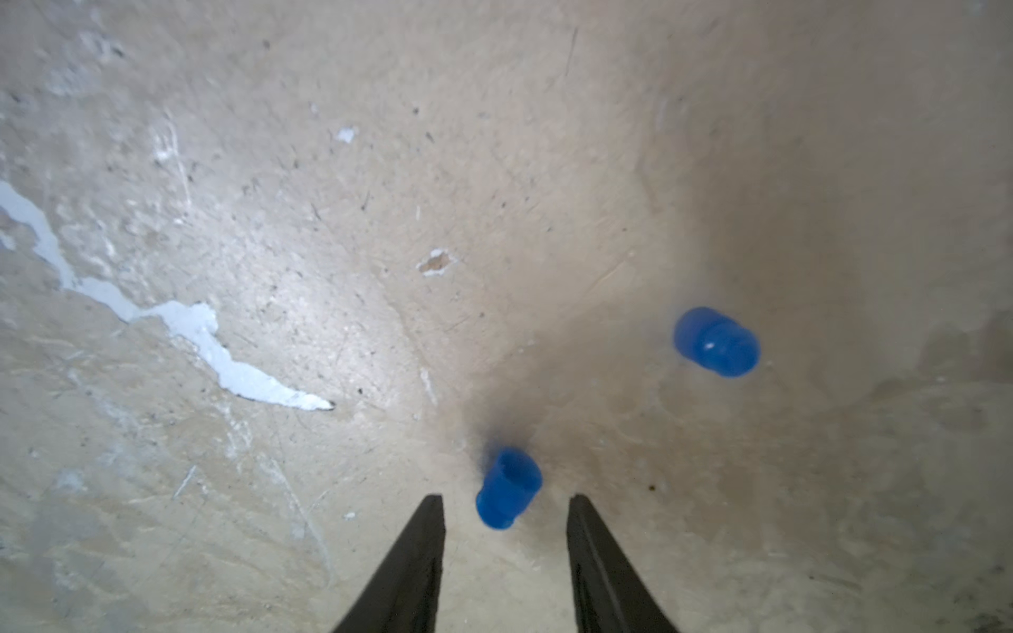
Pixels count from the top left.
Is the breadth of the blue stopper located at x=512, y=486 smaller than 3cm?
yes
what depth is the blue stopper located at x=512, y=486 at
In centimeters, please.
10.7
